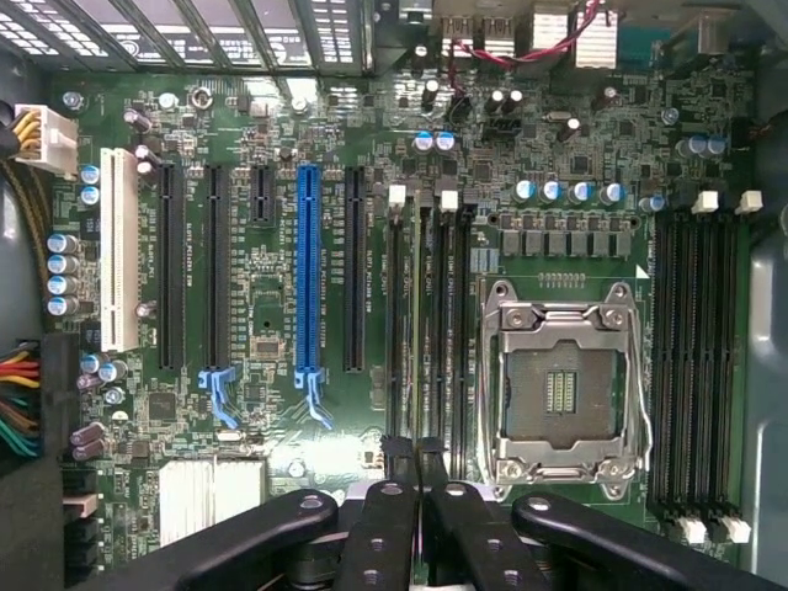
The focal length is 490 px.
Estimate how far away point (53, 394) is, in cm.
19.9
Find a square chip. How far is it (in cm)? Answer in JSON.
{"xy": [160, 400], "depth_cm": 21.9}
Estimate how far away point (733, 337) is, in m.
0.225
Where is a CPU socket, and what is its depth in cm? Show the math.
Pixel: (562, 418)
Opposite edges: (564, 481), (566, 303)
Span in pixels = √((566 − 564)² + (481 − 303)²) = 178 px
Real span ≈ 8.2 cm
Distance = focal length × real span ÷ span in pixels = 490 × 8.2 ÷ 178 = 22.6 cm
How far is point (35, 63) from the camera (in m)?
0.207
